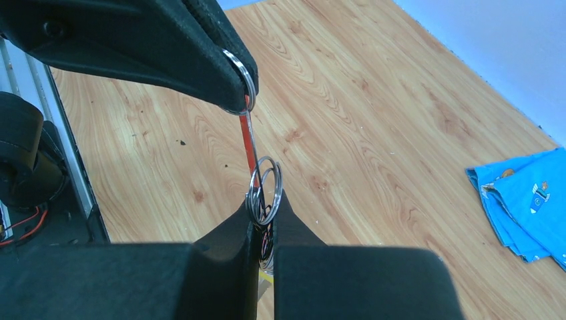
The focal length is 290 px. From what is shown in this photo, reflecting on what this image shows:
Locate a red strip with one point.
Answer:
(247, 143)

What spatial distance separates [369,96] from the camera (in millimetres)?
514

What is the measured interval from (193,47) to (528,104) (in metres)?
0.693

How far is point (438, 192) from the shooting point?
1.423 feet

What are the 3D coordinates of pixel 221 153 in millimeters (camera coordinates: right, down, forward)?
(-86, -8, 422)

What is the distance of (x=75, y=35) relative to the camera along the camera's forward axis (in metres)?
0.098

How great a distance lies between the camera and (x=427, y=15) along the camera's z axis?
0.640 meters

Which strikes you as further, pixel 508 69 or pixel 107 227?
pixel 508 69

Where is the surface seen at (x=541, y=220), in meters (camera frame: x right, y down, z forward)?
(0.382, 0.091, 0.416)

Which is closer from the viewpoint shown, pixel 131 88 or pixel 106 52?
pixel 106 52

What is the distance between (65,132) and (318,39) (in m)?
0.462

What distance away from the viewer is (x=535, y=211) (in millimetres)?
420

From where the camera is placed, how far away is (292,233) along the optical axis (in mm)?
87

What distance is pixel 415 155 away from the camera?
0.462 m

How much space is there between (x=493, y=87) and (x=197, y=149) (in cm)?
60.1

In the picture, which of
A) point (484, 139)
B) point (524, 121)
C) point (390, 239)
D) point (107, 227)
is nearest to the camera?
point (107, 227)

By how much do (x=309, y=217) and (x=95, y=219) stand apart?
271 mm

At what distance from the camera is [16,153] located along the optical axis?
259 mm
